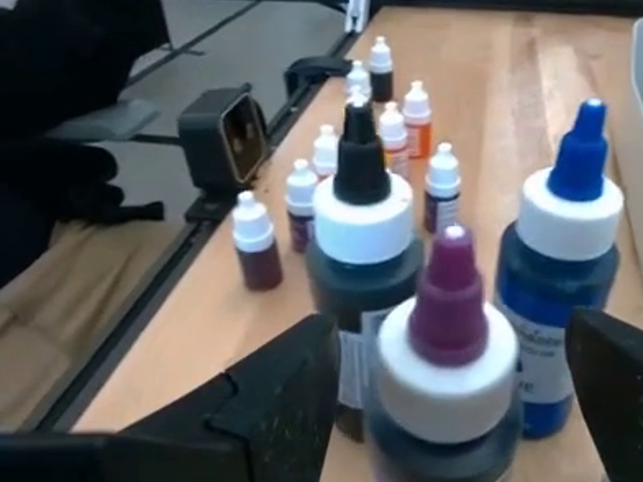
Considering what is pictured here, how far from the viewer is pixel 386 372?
105mm

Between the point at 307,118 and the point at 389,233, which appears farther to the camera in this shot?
the point at 307,118

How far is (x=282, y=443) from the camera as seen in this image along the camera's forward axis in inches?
2.83

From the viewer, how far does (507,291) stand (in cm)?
15.3

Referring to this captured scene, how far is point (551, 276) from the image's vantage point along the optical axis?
0.139 meters

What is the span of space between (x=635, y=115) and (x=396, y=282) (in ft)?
0.704

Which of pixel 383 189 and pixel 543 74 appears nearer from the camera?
pixel 383 189

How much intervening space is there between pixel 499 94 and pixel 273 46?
2807 mm

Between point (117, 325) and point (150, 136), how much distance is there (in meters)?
2.140

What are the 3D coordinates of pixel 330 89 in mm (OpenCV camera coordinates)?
(9, -128, 450)

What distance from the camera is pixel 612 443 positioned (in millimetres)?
82

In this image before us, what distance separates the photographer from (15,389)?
1.517ft

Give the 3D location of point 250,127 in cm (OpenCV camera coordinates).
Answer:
(-4.1, -6.8, 32.7)

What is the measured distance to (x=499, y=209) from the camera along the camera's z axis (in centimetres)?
29.3

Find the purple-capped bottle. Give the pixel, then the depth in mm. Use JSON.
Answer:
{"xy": [445, 368], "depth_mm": 100}

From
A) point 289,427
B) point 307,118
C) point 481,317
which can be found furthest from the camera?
point 307,118

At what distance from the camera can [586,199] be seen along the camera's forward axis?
0.427 ft

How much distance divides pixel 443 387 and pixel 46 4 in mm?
696
